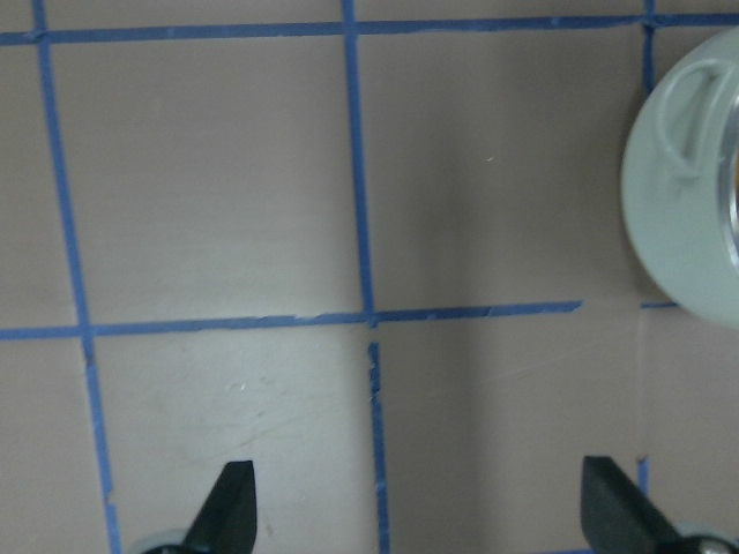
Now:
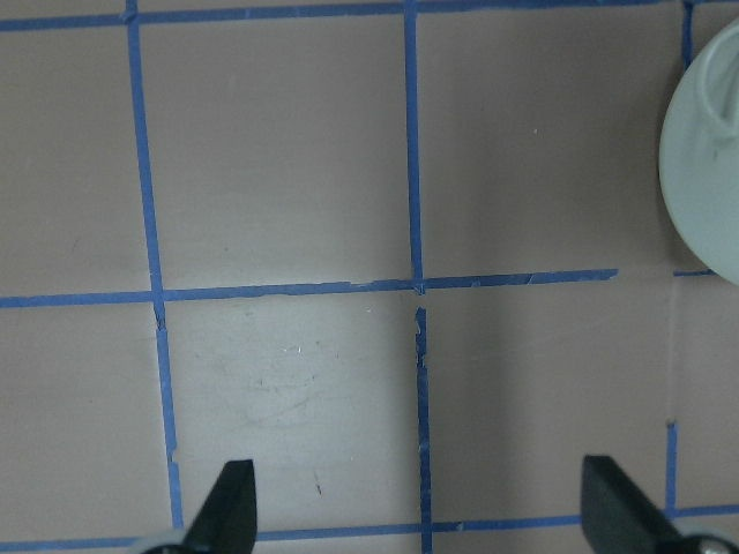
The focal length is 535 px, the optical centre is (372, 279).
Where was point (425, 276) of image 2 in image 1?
[377, 309]
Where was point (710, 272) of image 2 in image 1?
[676, 306]
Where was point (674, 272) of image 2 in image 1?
[641, 304]
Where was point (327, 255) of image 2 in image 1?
[271, 287]
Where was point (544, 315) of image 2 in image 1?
[503, 349]
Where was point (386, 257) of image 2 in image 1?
[335, 289]
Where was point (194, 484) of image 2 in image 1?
[134, 526]
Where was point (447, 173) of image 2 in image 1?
[400, 199]
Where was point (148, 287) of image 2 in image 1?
[73, 322]
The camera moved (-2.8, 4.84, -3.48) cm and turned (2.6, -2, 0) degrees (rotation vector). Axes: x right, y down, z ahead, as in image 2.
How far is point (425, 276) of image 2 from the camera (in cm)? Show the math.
Same point in image 1: (377, 309)
Lens distortion: small
Without the rotation = (377, 309) rotated by (-2.6, 2, 0) degrees = (396, 333)
Shift in y = 333 − 276 = 57 px
Pixels from centre = 333 − 279 = 54 px
Depth = (focal length × move down − pixels from centre × move ahead) ÷ shift = (535 × 4.84 − 54 × (-3.48)) ÷ 57 = (2589.4 − (-187.92)) ÷ 57 = 2777.32 ÷ 57 = 48.7 cm
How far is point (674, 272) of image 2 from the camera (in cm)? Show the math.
Same point in image 1: (641, 304)
Lens distortion: small
Without the rotation = (641, 304) rotated by (-2.6, 2, 0) degrees = (666, 329)
Shift in y = 329 − 272 = 57 px
Pixels from centre = 329 − 279 = 50 px
Depth = (focal length × move down − pixels from centre × move ahead) ÷ shift = (535 × 4.84 − 50 × (-3.48)) ÷ 57 = (2589.4 − (-174)) ÷ 57 = 2763.4 ÷ 57 = 48.5 cm
